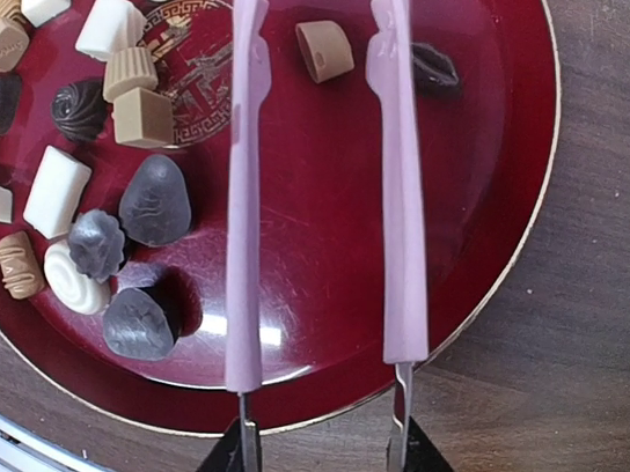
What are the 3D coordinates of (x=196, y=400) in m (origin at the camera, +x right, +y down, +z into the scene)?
(-0.051, 0.071, 0.155)

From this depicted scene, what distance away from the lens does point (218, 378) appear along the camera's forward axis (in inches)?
6.28

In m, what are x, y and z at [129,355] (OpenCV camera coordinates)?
(-0.077, 0.050, 0.146)

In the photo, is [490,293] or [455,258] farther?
[455,258]

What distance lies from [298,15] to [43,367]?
192mm

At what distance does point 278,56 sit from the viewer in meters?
0.15

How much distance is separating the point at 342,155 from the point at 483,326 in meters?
0.09

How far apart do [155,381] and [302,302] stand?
0.08 meters

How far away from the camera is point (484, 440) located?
15.6 cm

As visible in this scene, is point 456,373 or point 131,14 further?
point 456,373

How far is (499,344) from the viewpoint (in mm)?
152

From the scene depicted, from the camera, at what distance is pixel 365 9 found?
143 millimetres

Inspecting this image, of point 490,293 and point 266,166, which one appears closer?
point 490,293

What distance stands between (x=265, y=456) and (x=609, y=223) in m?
0.19

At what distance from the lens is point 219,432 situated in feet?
0.46

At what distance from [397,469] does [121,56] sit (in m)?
0.17

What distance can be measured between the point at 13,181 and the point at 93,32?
3.65 inches

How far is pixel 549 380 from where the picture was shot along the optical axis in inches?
5.97

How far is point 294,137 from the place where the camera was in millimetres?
149

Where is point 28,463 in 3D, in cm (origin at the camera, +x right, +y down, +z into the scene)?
(-18.9, 15.2, 18.2)

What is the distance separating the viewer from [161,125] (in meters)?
0.14
